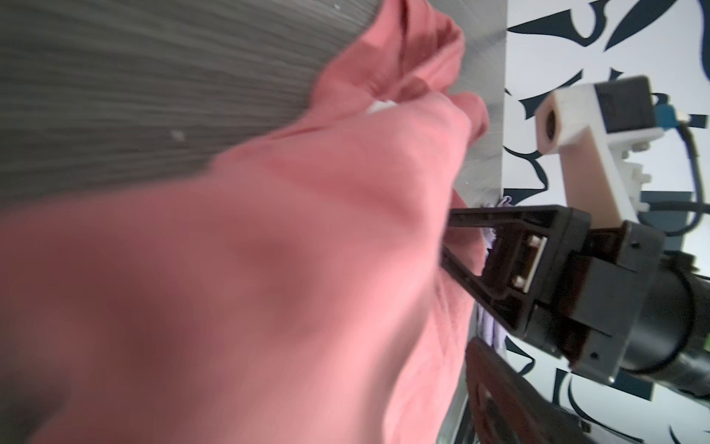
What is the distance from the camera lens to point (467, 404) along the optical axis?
38.0 centimetres

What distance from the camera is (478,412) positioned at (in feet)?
0.278

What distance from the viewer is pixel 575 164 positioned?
0.143 meters

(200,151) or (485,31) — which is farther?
(485,31)

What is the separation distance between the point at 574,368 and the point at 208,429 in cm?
13.4

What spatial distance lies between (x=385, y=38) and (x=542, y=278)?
0.449 feet

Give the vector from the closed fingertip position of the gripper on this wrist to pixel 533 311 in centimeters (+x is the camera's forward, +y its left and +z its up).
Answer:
(2.0, -7.9, 0.8)

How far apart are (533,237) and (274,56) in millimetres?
135

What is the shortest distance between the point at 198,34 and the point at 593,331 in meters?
0.173

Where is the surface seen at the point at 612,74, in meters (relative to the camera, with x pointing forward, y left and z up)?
(0.463, -0.466, 0.241)

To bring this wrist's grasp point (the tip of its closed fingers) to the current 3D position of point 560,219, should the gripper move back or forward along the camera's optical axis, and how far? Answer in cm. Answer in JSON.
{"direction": "forward", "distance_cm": 2.0}

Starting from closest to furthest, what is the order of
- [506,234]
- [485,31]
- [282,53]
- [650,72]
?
[282,53] → [506,234] → [485,31] → [650,72]

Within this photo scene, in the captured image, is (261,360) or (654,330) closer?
(261,360)

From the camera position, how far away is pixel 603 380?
0.101 metres

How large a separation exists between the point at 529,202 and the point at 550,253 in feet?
1.829

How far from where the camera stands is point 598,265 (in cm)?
10.2

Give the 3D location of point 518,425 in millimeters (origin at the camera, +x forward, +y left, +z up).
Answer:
(65, -40, -52)

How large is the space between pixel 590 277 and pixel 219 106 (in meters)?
0.153

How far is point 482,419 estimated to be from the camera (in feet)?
0.272

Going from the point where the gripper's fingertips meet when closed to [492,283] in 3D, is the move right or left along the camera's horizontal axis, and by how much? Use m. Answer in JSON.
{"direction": "right", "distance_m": 0.069}

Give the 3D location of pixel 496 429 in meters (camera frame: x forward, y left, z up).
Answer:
(0.077, -0.041, -0.063)

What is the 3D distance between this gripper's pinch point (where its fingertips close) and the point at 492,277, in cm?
8.2

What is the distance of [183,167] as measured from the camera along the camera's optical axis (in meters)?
0.072

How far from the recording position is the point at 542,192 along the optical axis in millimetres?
561

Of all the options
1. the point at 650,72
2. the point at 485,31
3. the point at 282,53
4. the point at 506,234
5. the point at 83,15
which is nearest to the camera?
the point at 83,15

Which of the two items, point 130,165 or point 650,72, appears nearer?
point 130,165

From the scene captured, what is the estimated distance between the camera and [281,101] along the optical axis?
0.312 ft
